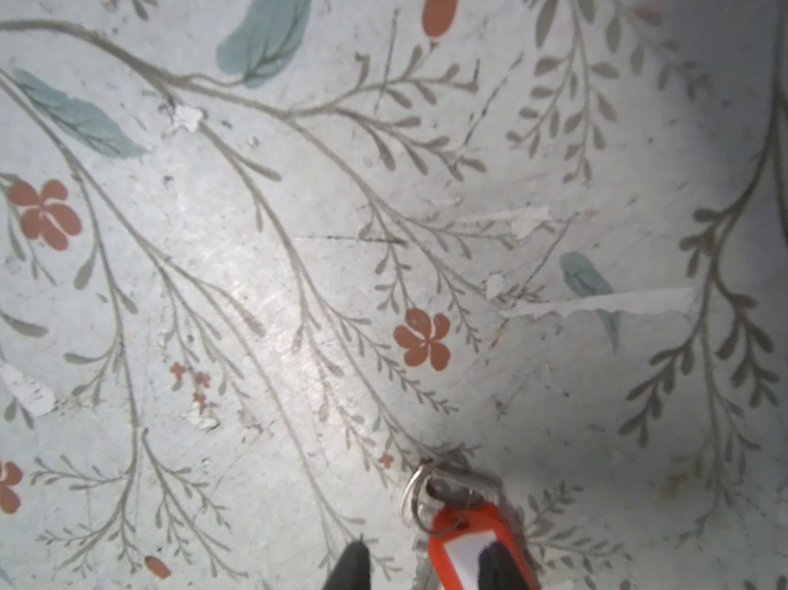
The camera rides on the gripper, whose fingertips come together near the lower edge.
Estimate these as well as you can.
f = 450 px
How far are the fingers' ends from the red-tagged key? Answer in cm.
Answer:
About 2cm
